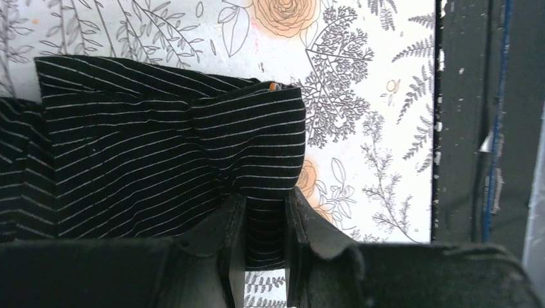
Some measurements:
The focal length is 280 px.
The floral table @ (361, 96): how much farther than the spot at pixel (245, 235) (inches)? ~4.1 inches
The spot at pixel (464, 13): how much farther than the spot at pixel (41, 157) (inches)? ~2.8 inches
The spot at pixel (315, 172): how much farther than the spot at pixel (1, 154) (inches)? ~2.6 inches
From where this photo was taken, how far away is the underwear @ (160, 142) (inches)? ~5.3 inches
